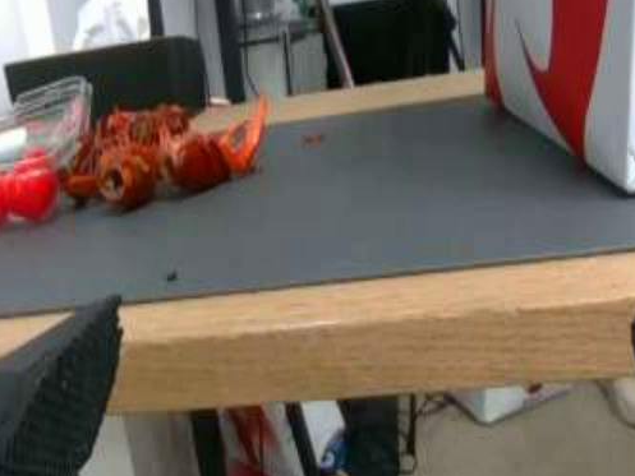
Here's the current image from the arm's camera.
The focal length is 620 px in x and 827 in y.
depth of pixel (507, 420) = 163.7 centimetres
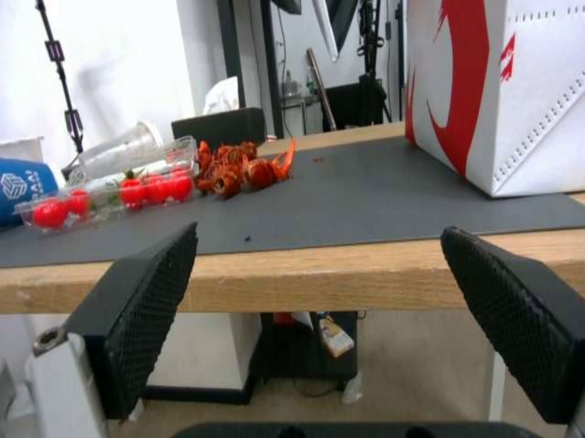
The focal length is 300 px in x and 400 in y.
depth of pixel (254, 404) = 114.5 centimetres
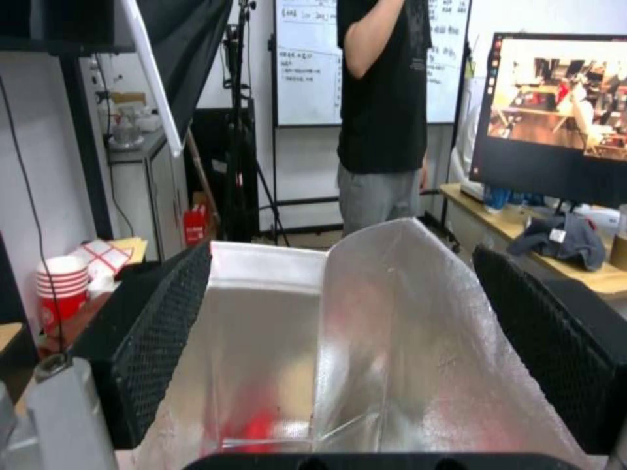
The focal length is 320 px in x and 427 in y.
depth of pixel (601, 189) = 97.0 centimetres
